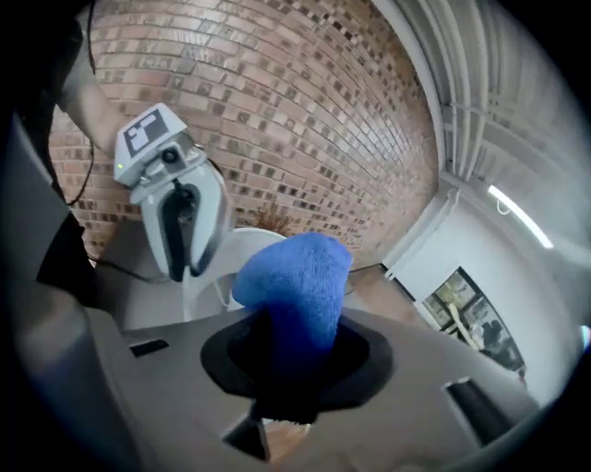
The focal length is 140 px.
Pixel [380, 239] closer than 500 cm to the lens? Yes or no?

Yes.

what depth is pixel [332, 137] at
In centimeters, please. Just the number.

65.7

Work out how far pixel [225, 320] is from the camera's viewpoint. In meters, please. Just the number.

0.065

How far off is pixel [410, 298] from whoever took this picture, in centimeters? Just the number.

254.1

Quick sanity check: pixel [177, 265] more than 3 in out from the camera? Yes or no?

Yes.

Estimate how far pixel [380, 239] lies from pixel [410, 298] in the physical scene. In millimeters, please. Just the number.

1995

